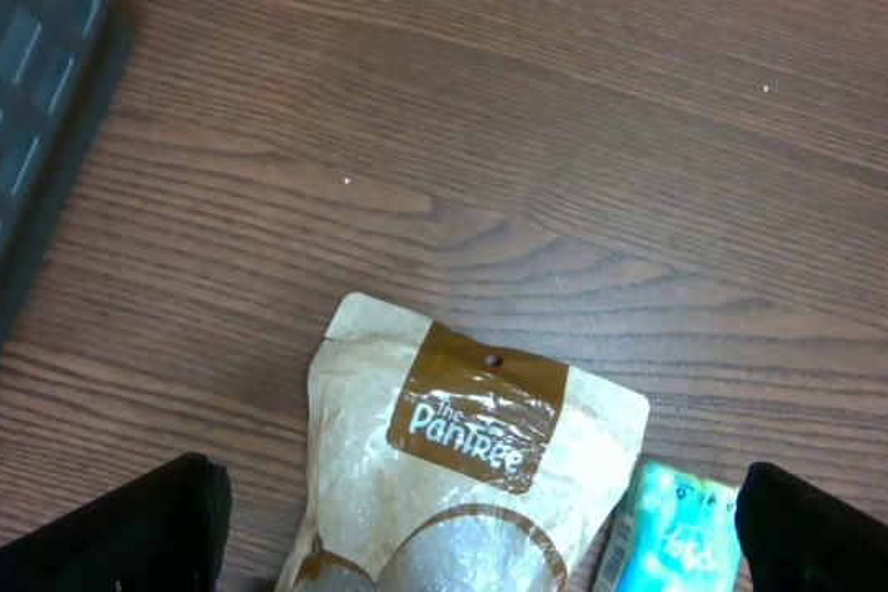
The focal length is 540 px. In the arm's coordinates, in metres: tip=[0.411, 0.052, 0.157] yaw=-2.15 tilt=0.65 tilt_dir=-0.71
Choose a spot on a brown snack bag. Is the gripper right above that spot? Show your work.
Brown snack bag: at (474, 441)
Going straight down, the gripper lands at: (442, 433)
Offset right in the image ~ 0.014 m
Offset up in the image ~ -0.004 m
Image right, in the arm's axes = (cos(yaw), sin(yaw)) = (cos(-2.15), sin(-2.15)) = (-0.547, -0.837)
Image up, in the arm's axes = (-sin(yaw), cos(yaw)) = (0.837, -0.547)
Move = offset right * image right + offset up * image up = 0.014 * (-0.547, -0.837) + (-0.004) * (0.837, -0.547) = (-0.011, -0.010) m
Target = tip + move = (0.411, 0.052) + (-0.011, -0.010) = (0.400, 0.042) m
Distance to move = sqrt((-0.011)**2 + (-0.010)**2) = 0.015 m
Lined up (within 0.02 m)? 0.015 < 0.02, so yes
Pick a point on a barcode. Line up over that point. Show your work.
Barcode: at (614, 561)
Going straight down, the gripper lands at: (442, 433)
Offset right in the image ~ 0.079 m
Offset up in the image ~ -0.056 m
Image right, in the arm's axes = (cos(yaw), sin(yaw)) = (cos(-2.15), sin(-2.15)) = (-0.547, -0.837)
Image up, in the arm's axes = (-sin(yaw), cos(yaw)) = (0.837, -0.547)
Move = offset right * image right + offset up * image up = 0.079 * (-0.547, -0.837) + (-0.056) * (0.837, -0.547) = (-0.090, -0.035) m
Target = tip + move = (0.411, 0.052) + (-0.090, -0.035) = (0.321, 0.017) m
Distance to move = sqrt((-0.090)**2 + (-0.035)**2) = 0.097 m
Lined up already (within 0.02 m)? 0.097 >= 0.02, so no
